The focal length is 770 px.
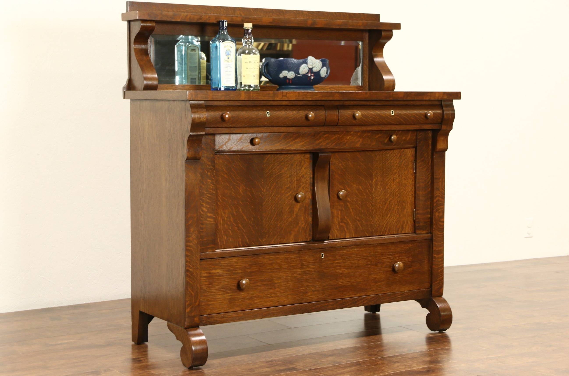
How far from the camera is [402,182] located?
118 inches

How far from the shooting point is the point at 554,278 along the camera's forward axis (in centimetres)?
409

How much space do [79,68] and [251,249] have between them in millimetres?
1335

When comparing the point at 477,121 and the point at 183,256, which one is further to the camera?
the point at 477,121

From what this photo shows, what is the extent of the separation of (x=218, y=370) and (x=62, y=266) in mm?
1210

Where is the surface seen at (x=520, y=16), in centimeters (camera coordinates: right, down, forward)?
(141, -103, 457)

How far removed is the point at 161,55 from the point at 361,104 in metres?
0.78

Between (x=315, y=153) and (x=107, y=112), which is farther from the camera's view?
(x=107, y=112)

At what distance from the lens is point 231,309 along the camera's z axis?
8.75ft

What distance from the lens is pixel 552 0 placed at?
466cm

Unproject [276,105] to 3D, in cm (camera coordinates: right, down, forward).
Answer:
(-3, -29, 266)

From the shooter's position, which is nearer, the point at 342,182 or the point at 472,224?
the point at 342,182

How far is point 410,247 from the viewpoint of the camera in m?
3.03

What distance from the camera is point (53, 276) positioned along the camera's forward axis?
345 centimetres

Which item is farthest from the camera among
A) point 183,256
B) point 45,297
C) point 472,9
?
point 472,9

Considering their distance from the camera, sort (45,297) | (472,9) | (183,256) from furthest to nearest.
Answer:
(472,9), (45,297), (183,256)

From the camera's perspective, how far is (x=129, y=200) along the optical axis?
144 inches

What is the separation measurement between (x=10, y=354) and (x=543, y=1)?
11.8ft

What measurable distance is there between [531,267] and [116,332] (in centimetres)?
250

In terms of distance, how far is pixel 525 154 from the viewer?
185 inches

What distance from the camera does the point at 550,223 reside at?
4.81 meters

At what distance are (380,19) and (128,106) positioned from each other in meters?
1.31

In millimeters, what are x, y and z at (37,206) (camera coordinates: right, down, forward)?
(-1095, 84, 3413)
